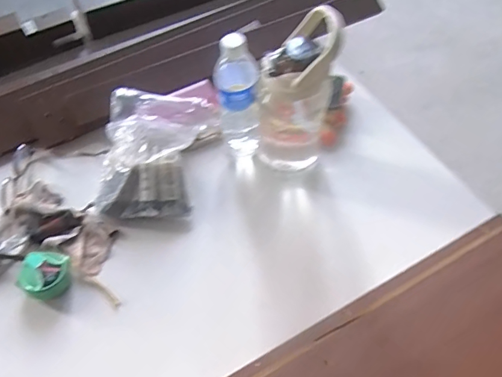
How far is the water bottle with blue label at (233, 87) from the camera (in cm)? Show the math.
Edge pixels: (237, 32), (236, 157)
Actual size ≈ 19.6 cm
Apparent size = sqrt((237 - 236)^2 + (157 - 32)^2) = 125 px
Focal length ≈ 440 px
Distance from the camera = focal length * actual size / apparent size = 440 * 19.6 / 125 = 69.0 cm
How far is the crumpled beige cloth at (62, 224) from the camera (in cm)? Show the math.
Edge pixels: (21, 144), (20, 257)
Actual size ≈ 17.9 cm
Apparent size = sqrt((21 - 20)^2 + (257 - 144)^2) = 113 px
Distance from the camera = focal length * actual size / apparent size = 440 * 17.9 / 113 = 69.7 cm
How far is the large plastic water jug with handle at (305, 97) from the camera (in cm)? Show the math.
Edge pixels: (319, 6), (283, 171)
Actual size ≈ 25.6 cm
Apparent size = sqrt((319 - 283)^2 + (171 - 6)^2) = 169 px
Distance from the camera = focal length * actual size / apparent size = 440 * 25.6 / 169 = 66.7 cm
